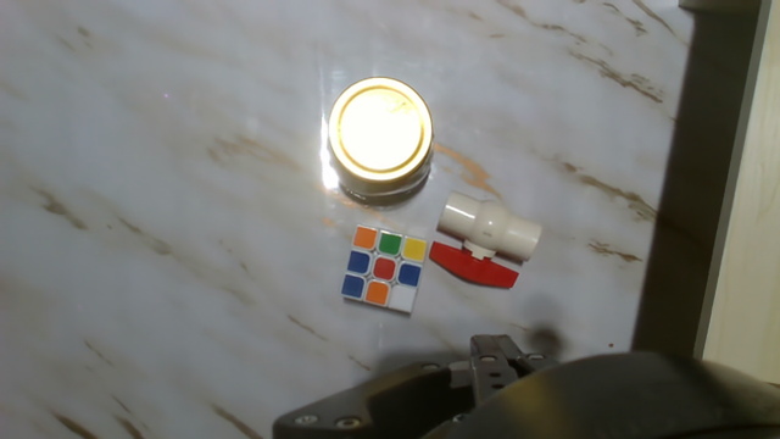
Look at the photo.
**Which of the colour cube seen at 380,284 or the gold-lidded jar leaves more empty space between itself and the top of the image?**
The colour cube.

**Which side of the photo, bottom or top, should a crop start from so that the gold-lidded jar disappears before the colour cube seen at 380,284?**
Top.

